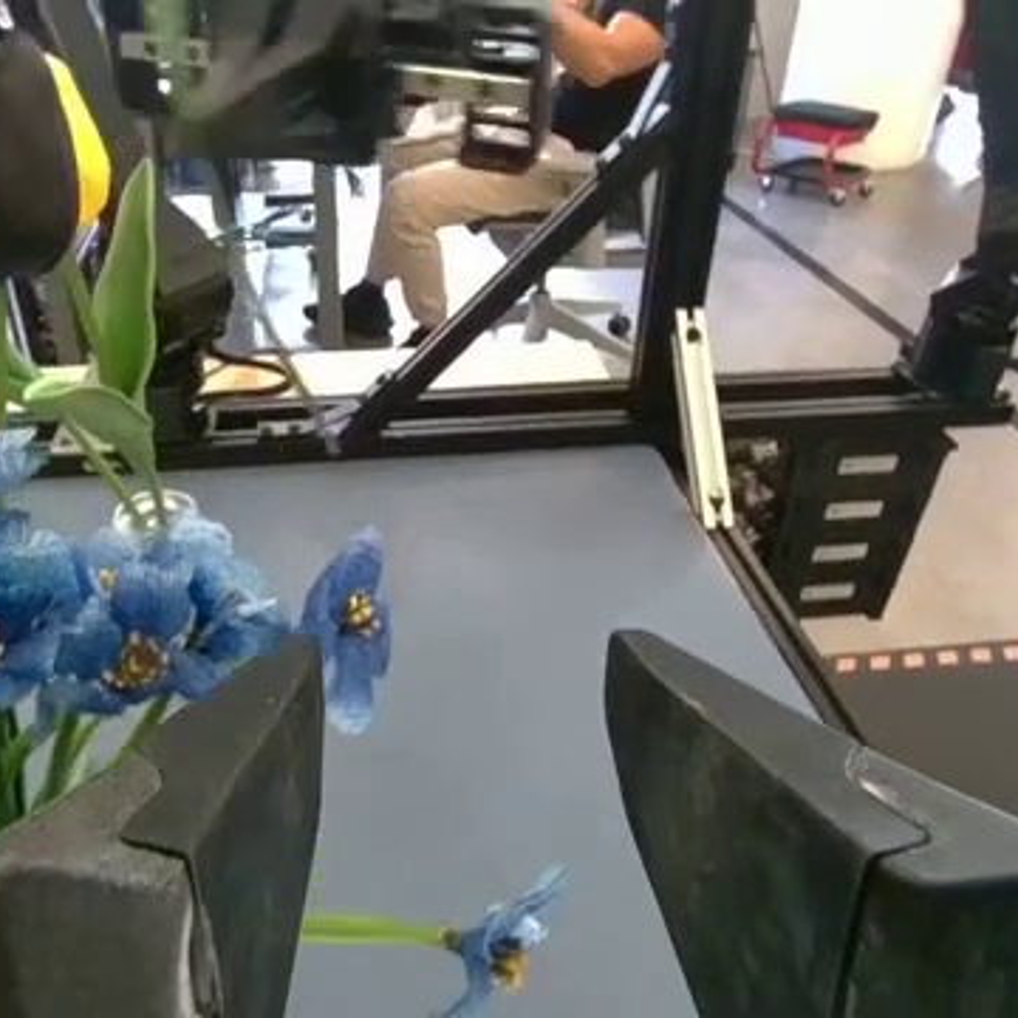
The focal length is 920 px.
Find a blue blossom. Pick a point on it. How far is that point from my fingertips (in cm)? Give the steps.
Where the fingertips would meet: pixel (464, 678), depth ≈ 11.0 cm
Blue blossom: pixel (349, 609), depth ≈ 17.1 cm
Ahead = object depth − fingertip depth = 17.1 − 11.0 = 6.1 cm
Right of the fingertips ≈ -1.6 cm
Down from the fingertips ≈ -0.2 cm
Straight-line distance = √(ahead² + right² + down²) = √(6.1² + (-1.6)² + (-0.2)²) = 6.3 cm
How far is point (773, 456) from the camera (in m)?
0.698
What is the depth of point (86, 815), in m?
0.064
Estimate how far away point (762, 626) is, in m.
0.515
